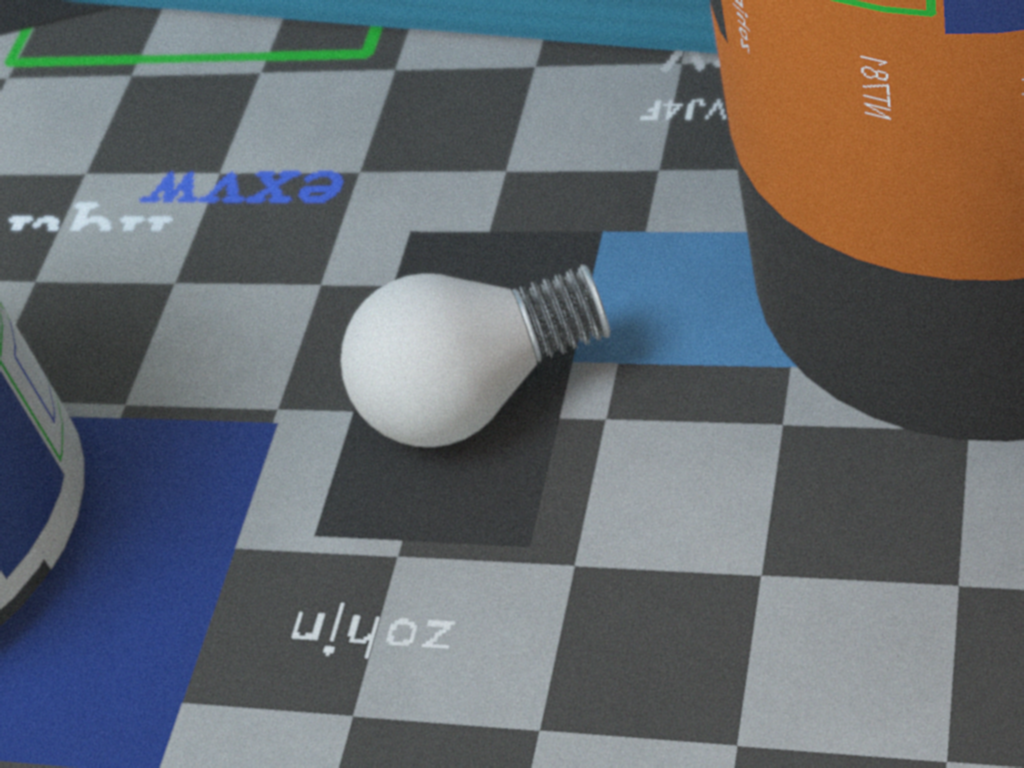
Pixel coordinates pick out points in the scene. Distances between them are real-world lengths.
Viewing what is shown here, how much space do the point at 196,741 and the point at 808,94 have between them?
5.63 inches

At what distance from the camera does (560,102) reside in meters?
0.402

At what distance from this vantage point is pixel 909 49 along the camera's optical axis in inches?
10.43

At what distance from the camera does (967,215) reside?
0.286 meters

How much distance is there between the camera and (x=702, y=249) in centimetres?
36.7

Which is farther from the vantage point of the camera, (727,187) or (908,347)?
(727,187)

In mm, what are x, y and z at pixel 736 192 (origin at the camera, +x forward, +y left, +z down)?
(375, -43, -37)

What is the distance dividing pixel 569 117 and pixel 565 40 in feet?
0.075

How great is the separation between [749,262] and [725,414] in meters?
0.036

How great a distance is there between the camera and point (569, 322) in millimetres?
339

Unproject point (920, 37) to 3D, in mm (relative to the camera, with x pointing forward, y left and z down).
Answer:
(263, -55, -47)

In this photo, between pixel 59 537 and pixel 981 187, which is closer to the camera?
pixel 981 187

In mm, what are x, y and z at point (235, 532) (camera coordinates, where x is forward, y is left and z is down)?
(346, 49, 26)

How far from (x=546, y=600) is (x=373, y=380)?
0.047 meters

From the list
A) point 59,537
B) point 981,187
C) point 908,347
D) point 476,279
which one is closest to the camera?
point 981,187

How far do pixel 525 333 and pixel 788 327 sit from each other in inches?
1.80

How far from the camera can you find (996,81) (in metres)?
0.265

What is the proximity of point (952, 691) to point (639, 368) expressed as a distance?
3.39 inches

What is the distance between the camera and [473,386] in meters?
0.330

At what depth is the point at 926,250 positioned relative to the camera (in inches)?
11.58

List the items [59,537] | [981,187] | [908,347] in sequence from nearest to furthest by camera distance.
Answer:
[981,187], [908,347], [59,537]

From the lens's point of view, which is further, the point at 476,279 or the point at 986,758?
the point at 476,279

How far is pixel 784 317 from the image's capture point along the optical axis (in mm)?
337
